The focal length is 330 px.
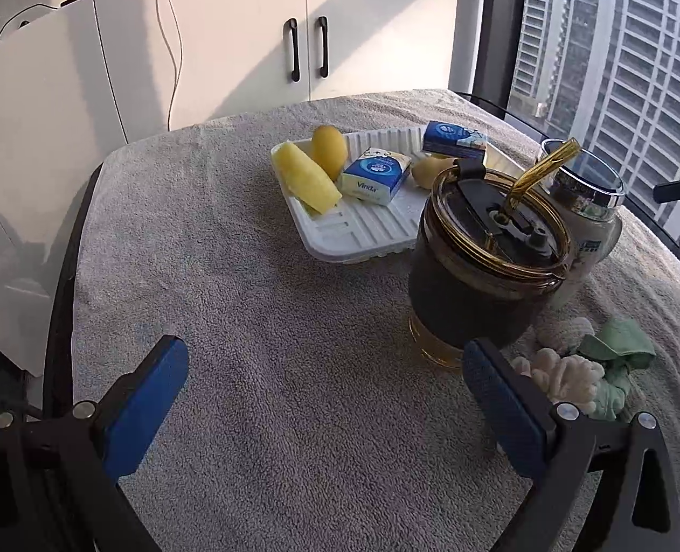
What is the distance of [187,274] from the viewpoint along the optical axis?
26.4cm

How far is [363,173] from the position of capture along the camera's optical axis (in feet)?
1.044

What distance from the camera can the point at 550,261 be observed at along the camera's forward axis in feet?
0.457

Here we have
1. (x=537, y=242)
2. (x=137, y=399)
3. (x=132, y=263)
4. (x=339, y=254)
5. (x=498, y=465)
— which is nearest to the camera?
(x=137, y=399)

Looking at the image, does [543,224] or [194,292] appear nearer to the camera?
[543,224]

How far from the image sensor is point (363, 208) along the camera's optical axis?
1.065 feet

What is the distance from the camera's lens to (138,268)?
10.52 inches

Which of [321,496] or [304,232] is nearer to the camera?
[321,496]

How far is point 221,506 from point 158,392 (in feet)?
0.393

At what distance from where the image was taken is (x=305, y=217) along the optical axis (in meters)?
0.274

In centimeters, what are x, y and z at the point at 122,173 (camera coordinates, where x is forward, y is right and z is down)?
(38.2, -30.9, -14.0)

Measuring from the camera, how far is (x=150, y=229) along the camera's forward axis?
30.3 centimetres

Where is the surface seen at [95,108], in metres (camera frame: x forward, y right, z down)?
(0.423, -0.444, -0.294)

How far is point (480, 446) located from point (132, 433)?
0.192 meters

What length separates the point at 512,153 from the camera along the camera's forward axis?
420mm

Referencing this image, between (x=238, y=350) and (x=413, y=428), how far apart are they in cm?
12.8

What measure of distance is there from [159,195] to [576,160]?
0.415 metres

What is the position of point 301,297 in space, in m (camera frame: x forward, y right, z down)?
(0.255, -0.030, 0.016)

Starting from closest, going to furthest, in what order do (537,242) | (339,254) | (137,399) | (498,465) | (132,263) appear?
1. (137,399)
2. (537,242)
3. (498,465)
4. (339,254)
5. (132,263)

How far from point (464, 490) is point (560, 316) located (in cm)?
16.8

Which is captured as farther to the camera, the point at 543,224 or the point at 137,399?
the point at 543,224

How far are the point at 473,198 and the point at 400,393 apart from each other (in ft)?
0.419

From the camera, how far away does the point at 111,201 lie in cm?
33.8
